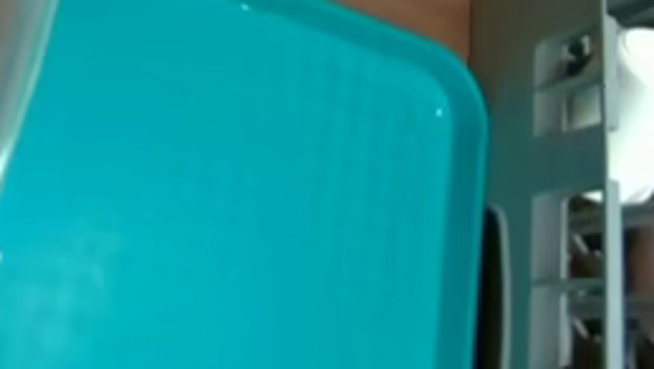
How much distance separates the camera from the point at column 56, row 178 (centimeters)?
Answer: About 41.2 cm
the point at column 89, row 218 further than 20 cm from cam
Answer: Yes
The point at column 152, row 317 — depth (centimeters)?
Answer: About 42.9 cm
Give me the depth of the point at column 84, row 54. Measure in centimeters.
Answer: About 43.1 cm
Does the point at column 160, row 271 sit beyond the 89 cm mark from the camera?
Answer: No
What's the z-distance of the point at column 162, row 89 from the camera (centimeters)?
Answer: About 45.2 cm
